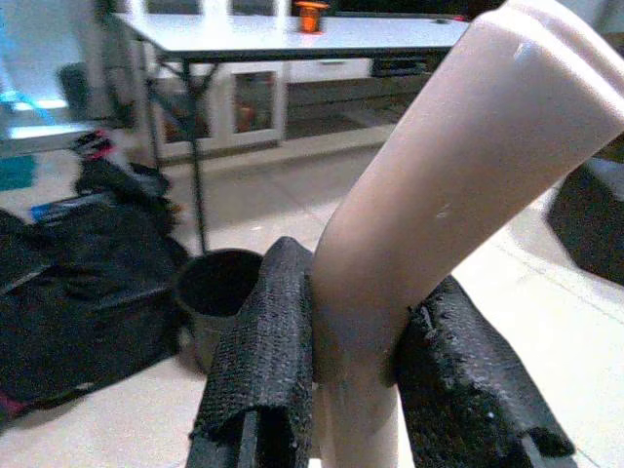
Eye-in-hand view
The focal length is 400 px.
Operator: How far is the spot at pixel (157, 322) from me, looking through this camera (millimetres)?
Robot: 929 mm.
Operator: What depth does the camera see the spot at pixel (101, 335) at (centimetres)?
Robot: 86.6 cm.
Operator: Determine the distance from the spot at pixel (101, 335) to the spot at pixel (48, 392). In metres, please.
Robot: 0.156 m.
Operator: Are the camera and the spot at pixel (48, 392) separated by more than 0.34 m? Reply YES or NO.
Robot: YES.
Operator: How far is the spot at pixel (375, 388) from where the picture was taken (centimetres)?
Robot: 8.0 cm.
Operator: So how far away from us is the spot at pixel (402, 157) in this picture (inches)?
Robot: 2.5 in.
